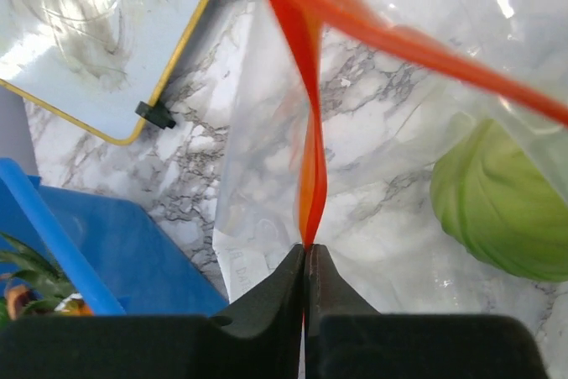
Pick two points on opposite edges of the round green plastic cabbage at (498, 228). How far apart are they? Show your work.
Actual size ≈ 5.1 cm
Endpoints: (470, 252), (551, 187)
Size in pixels = sqrt((551 - 470)^2 + (252 - 187)^2) = 104 px
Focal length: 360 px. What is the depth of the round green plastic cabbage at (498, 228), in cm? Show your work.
Distance from the camera = focal length * actual size / size in pixels = 360 * 5.1 / 104 = 17.7 cm
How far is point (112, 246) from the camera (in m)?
0.297
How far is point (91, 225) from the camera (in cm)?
30.4
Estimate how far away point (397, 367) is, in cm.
3.1
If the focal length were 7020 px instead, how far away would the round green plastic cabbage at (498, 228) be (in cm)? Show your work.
Distance from the camera = focal length * actual size / size in pixels = 7020 * 5.1 / 104 = 344.2 cm
